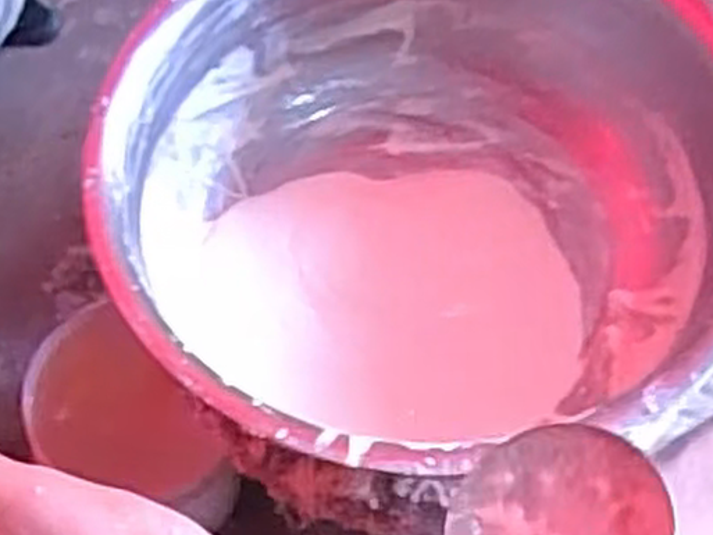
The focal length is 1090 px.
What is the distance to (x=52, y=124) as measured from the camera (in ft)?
5.716

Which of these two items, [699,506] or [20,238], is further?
[20,238]

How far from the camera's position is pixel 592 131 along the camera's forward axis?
1060 millimetres

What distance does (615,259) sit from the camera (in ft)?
3.319

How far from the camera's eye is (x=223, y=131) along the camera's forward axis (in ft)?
3.418

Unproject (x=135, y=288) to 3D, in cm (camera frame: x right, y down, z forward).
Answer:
(-16.5, 1.5, 80.5)

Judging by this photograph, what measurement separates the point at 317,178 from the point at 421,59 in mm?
166

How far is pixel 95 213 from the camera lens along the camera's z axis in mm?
824

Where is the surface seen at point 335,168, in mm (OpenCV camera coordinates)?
(-21, -95, 1065)

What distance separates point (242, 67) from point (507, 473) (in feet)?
2.122

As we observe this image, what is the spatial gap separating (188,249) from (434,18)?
326 millimetres

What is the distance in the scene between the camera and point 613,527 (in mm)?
455

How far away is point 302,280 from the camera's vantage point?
3.175 feet

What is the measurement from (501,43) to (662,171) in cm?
19.5

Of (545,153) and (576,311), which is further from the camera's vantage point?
(545,153)

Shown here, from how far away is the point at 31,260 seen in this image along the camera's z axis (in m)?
1.668

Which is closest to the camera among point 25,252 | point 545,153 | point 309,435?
point 309,435

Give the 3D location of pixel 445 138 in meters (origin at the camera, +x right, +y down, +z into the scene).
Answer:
(0.083, -0.122, 1.066)

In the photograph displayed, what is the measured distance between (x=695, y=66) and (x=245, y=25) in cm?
39.4

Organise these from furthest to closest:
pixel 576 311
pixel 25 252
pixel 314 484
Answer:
pixel 25 252 > pixel 576 311 > pixel 314 484

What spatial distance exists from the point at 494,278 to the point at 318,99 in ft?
0.871

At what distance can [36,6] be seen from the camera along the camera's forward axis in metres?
1.839

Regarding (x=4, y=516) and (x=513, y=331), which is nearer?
(x=4, y=516)
